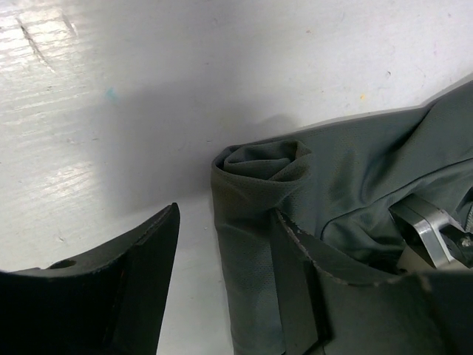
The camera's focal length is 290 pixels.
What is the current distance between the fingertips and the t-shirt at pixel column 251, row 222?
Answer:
1.8 cm.
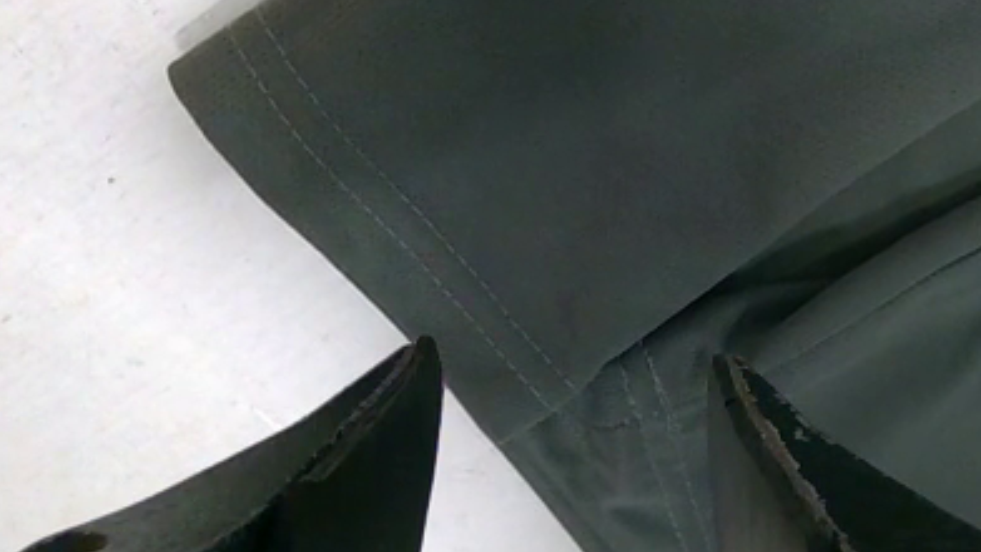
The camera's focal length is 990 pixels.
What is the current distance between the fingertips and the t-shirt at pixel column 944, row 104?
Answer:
10.0 cm.
